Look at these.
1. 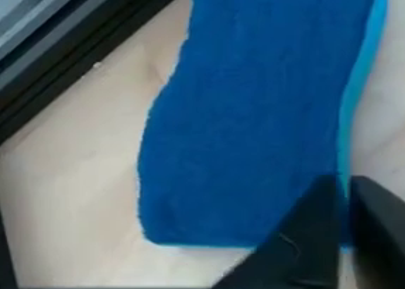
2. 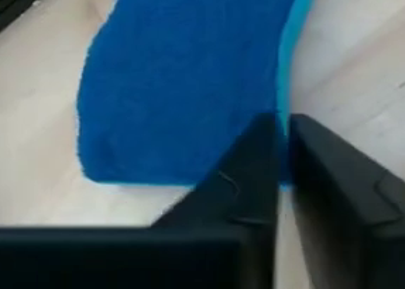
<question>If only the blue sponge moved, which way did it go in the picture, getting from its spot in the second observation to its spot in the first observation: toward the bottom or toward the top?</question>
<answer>toward the bottom</answer>
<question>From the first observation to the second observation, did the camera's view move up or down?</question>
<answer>down</answer>
